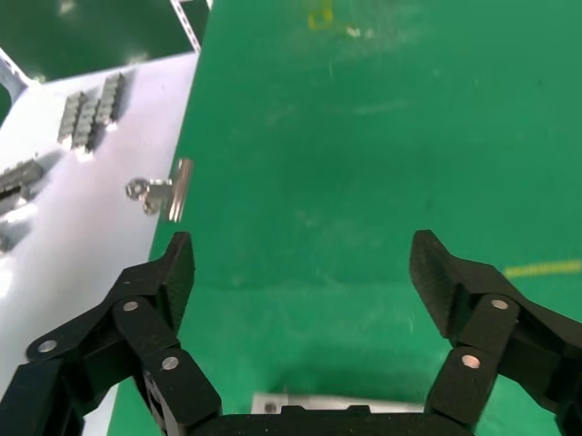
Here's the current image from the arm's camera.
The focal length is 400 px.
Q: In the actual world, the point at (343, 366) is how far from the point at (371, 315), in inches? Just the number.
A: 1.7
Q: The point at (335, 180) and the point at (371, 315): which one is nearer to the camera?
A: point at (371, 315)
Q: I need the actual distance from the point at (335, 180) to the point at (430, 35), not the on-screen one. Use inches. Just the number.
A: 8.4
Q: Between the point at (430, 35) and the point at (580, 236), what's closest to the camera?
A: point at (580, 236)
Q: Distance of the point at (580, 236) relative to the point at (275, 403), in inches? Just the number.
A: 9.9
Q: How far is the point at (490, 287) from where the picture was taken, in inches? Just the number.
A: 4.6
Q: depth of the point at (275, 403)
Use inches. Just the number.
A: 10.6
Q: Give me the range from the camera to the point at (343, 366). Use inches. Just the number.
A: 10.9
